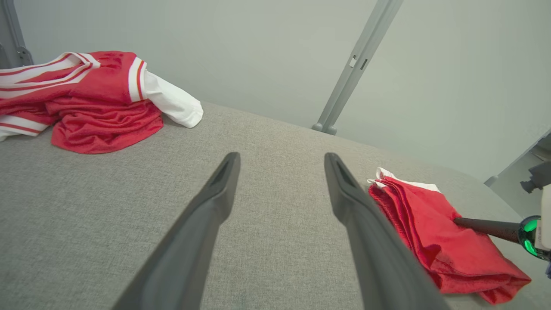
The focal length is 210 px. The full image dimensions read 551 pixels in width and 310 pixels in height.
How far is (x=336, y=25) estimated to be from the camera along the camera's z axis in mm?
567

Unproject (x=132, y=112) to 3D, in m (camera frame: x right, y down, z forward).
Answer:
(-0.174, -0.044, 0.252)

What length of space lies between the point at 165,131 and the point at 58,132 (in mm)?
110

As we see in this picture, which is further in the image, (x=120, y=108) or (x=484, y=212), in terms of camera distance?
(x=484, y=212)

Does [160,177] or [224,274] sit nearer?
[224,274]

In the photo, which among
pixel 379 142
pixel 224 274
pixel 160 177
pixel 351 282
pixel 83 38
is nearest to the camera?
pixel 224 274

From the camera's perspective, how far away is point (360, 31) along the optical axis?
1.899ft

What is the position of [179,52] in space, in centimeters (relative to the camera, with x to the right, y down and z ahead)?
(-27.2, -27.5, 59.2)

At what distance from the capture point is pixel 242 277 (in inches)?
6.98

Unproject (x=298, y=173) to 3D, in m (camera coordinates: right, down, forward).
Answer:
(0.035, 0.037, 0.300)

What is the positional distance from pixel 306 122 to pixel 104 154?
2.010 feet

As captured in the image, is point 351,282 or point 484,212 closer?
point 351,282

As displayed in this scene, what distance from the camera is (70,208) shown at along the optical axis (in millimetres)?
174

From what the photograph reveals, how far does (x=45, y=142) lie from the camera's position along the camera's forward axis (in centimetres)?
21.6

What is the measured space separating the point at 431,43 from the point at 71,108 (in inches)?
33.00

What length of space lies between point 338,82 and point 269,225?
1.884 feet

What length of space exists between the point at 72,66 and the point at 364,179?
1.529 ft

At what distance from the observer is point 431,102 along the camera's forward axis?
72.0 cm

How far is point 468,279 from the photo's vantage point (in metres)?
0.222

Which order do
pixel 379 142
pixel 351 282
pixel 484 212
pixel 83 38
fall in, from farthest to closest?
pixel 379 142 → pixel 83 38 → pixel 484 212 → pixel 351 282

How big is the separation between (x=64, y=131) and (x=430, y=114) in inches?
38.06

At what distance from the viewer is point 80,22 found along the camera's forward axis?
1.733 feet

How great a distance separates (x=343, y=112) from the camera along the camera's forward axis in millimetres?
739
